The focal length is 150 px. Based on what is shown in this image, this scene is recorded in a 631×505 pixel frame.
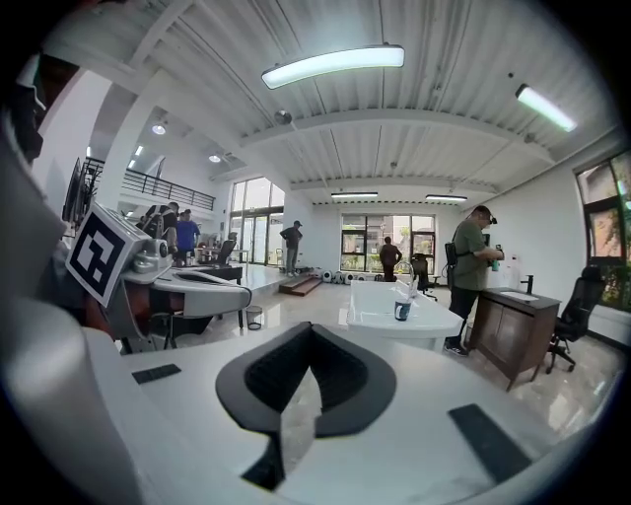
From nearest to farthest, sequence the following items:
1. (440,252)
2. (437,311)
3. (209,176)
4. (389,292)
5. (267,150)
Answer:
(437,311) → (389,292) → (267,150) → (440,252) → (209,176)

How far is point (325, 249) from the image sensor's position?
17.402 feet

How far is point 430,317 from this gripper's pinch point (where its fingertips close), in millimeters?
813

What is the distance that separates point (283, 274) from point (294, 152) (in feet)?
11.057

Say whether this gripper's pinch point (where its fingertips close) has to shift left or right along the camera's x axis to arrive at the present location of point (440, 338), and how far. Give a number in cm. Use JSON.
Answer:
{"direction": "right", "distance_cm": 53.4}

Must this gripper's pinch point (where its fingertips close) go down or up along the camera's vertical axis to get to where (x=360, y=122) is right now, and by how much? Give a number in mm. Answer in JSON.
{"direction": "up", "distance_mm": 1566}

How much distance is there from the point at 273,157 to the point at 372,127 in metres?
1.821

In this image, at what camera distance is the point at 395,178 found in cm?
292.7

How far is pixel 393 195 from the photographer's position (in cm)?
405.2

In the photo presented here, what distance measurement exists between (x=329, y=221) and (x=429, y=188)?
10.800ft

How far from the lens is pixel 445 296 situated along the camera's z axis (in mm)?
3098

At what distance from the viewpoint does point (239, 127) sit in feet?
5.646

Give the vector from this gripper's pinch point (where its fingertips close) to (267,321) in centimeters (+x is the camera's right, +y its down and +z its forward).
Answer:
(-66.6, 100.9, 196.2)

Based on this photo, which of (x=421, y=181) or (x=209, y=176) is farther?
(x=209, y=176)

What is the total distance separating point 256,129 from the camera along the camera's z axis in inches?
71.28

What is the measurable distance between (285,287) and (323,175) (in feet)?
9.212

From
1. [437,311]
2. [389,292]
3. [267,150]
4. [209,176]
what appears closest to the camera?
[437,311]

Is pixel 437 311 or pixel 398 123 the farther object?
pixel 398 123

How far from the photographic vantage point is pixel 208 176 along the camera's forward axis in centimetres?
635.1

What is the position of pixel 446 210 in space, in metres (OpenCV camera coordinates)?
(4.625, -1.384, 4.038)

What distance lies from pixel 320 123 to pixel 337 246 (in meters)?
4.032

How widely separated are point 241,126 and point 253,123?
8.41 inches

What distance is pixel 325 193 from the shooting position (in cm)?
434.4

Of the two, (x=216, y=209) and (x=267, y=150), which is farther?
(x=216, y=209)

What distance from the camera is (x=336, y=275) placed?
4934mm

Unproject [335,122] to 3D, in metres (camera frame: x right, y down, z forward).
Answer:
(0.280, -1.534, 1.453)

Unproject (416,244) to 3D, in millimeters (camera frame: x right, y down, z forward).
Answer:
(3625, -224, 4565)
